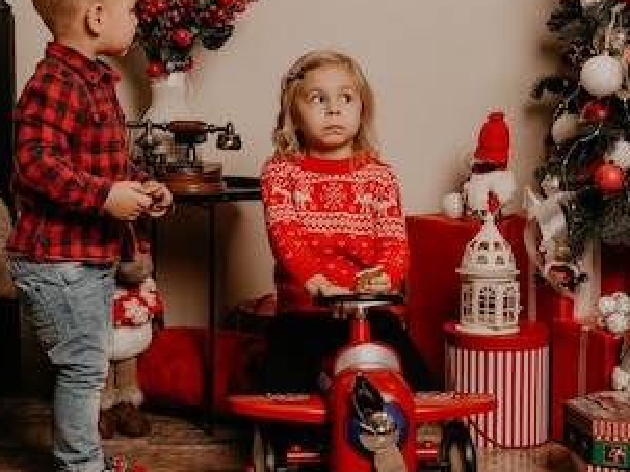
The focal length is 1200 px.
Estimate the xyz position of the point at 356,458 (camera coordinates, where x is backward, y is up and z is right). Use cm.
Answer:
(-216, -40, 7)

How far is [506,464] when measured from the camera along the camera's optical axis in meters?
2.59

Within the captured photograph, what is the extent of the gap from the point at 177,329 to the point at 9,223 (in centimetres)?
50

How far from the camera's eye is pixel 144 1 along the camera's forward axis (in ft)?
9.52

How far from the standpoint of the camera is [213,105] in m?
3.23

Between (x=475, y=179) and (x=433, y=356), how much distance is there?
1.60ft

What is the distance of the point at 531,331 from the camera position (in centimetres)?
275

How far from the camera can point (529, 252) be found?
282 centimetres

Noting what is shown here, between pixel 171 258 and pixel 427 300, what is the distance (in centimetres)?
73

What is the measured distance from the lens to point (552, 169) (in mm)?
2796

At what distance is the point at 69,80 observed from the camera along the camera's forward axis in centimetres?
222

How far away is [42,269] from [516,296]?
3.53 feet

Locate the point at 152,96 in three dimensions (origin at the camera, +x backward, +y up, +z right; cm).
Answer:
(-305, 36, -41)

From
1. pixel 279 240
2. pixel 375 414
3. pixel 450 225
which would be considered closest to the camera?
pixel 375 414

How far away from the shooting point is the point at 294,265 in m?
2.44

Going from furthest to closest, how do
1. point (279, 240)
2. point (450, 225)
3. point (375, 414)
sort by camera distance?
point (450, 225) → point (279, 240) → point (375, 414)

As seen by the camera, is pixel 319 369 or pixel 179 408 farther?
pixel 179 408

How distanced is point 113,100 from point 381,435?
825 millimetres

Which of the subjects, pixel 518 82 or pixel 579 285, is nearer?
pixel 579 285

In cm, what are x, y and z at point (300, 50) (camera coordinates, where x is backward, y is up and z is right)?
(-323, 50, -4)

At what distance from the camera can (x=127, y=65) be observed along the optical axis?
320 centimetres

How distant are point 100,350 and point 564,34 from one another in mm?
1286

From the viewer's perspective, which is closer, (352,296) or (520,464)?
(352,296)
